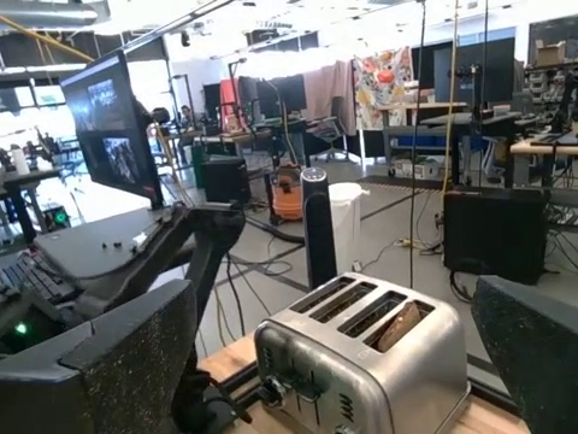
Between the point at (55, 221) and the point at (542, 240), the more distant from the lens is the point at (55, 221).
